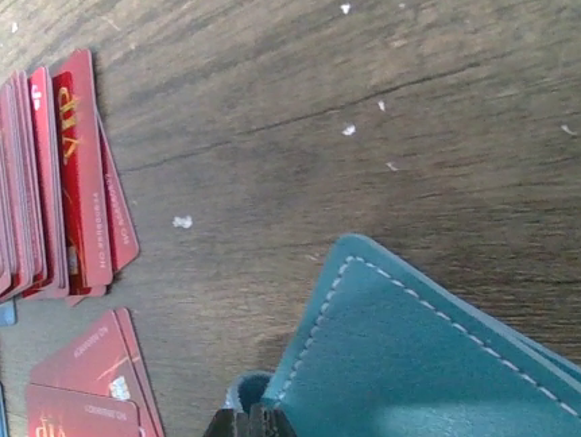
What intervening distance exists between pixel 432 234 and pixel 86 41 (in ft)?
0.487

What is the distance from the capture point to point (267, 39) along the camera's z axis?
13.7cm

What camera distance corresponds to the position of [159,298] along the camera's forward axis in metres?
0.164

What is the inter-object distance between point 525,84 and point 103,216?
13.6 cm

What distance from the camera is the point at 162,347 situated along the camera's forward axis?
0.535ft

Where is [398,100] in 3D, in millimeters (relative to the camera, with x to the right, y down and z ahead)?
(22, -25, 114)

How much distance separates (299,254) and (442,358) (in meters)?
0.057

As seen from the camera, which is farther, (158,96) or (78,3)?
(78,3)

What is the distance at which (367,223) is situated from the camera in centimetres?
11.8

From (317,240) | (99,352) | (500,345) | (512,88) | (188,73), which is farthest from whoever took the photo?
(99,352)

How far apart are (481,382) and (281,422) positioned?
0.031 metres

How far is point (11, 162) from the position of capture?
0.215 meters

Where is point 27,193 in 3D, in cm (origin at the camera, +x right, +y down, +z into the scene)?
(-10.6, -1.0, 20.3)

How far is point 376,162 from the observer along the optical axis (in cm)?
11.7

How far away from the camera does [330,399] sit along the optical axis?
8.6cm

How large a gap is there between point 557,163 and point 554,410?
0.144 feet

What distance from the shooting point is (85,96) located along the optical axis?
0.188 metres

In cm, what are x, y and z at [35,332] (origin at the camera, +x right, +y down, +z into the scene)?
(-11.1, 5.0, 21.8)

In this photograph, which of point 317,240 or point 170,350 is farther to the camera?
point 170,350

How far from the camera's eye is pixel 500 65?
0.334 feet

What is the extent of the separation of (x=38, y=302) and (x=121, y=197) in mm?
79

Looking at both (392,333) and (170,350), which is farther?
(170,350)

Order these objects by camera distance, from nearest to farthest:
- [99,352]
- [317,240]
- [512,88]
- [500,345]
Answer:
[500,345] < [512,88] < [317,240] < [99,352]
